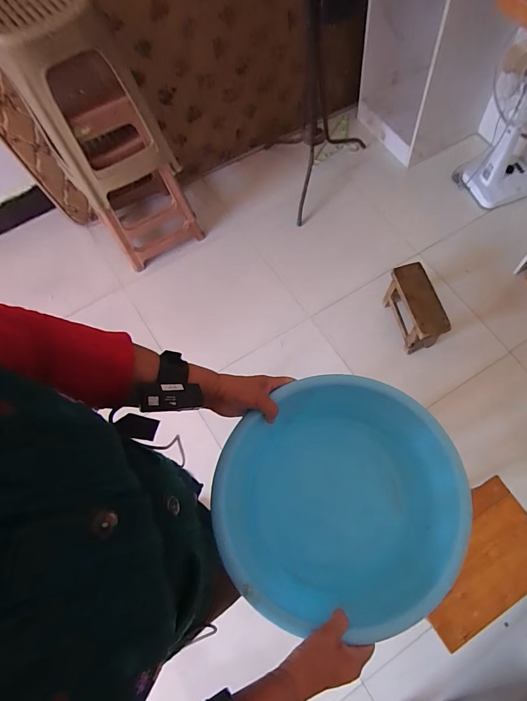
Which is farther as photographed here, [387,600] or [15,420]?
[387,600]

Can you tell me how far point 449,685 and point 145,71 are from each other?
2230 mm

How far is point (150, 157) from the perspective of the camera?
4.555 feet

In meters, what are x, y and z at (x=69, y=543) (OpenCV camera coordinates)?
(-0.121, 0.128, 0.223)

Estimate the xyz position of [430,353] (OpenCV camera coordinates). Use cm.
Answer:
(68.1, 2.9, 132.4)

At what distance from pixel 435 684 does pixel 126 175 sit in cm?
189.1

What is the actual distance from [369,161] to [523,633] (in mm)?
1984

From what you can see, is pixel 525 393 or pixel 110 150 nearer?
pixel 525 393

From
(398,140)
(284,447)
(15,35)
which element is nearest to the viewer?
(284,447)

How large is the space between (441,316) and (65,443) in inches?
49.10

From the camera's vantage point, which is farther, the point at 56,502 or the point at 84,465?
the point at 84,465

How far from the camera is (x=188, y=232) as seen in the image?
1.62 m

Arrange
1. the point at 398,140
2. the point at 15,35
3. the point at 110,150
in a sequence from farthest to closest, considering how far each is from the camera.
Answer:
1. the point at 398,140
2. the point at 110,150
3. the point at 15,35

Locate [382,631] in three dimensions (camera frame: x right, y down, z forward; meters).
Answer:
(0.153, 0.361, 0.363)

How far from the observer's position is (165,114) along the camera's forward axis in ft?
5.36

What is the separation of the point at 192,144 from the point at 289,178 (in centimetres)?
42.0

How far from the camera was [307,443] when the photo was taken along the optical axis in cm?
63.2

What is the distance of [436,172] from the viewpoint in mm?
1707

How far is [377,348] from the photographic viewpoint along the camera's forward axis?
1345 mm

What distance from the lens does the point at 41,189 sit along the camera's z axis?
1.68 m

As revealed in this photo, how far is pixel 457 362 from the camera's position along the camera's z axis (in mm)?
1282

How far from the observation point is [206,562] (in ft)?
1.43

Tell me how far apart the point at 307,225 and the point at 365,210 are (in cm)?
28.6
